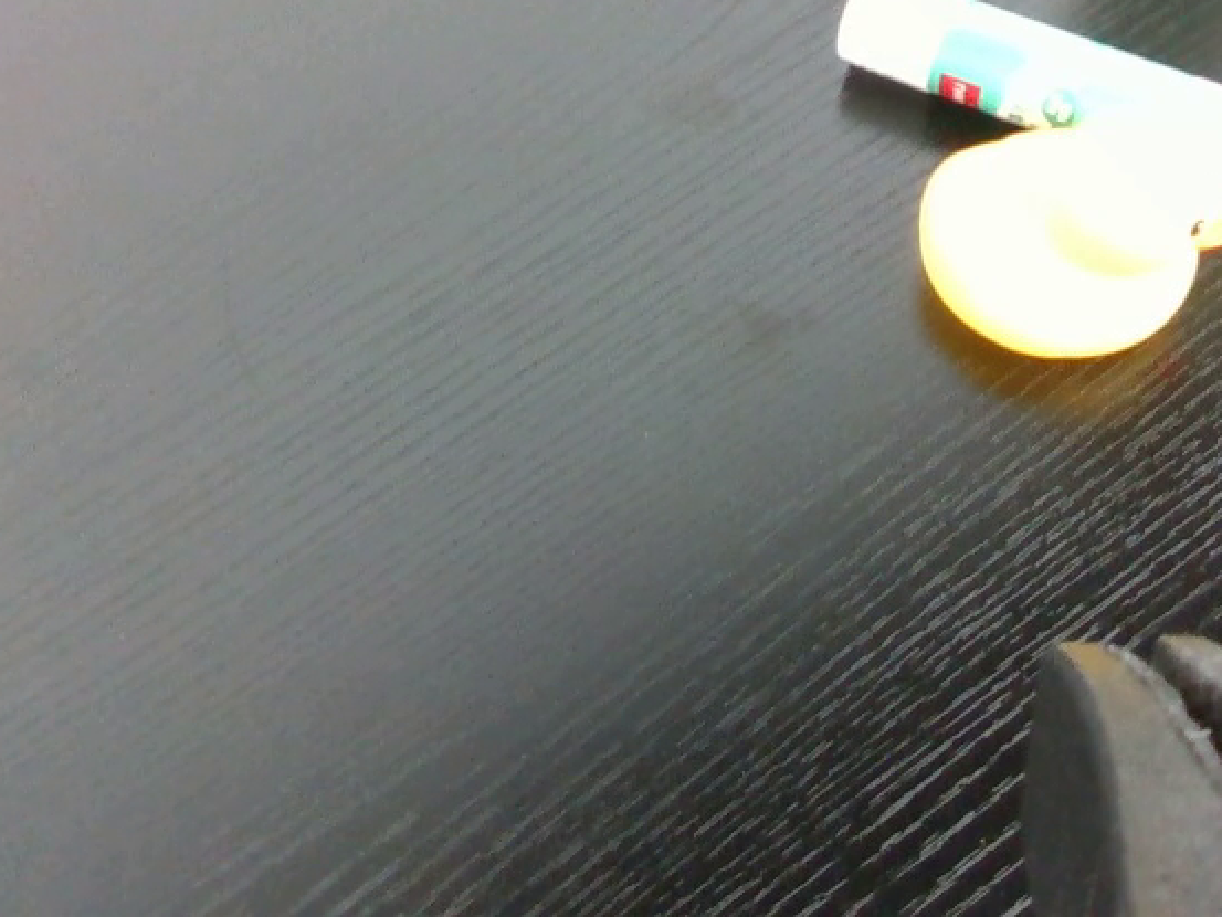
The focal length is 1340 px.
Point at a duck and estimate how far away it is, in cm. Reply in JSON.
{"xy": [1059, 253], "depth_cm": 22.8}
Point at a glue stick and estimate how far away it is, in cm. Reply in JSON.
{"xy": [1035, 76], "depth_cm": 25.4}
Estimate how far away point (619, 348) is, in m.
0.26
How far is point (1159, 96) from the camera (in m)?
0.25
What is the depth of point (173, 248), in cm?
29.4
